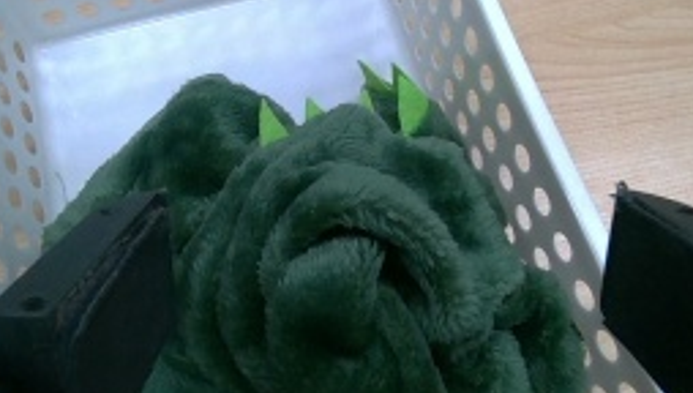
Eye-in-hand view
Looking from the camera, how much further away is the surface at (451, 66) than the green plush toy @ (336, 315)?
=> 93 millimeters
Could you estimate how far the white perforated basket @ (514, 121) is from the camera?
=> 176 millimeters
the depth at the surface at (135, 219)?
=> 86 millimeters
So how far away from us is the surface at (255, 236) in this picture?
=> 125 millimeters
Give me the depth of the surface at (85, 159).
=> 234 millimeters
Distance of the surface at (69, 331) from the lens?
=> 65 millimeters
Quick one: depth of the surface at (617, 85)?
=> 257 millimeters
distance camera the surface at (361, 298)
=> 117 millimeters
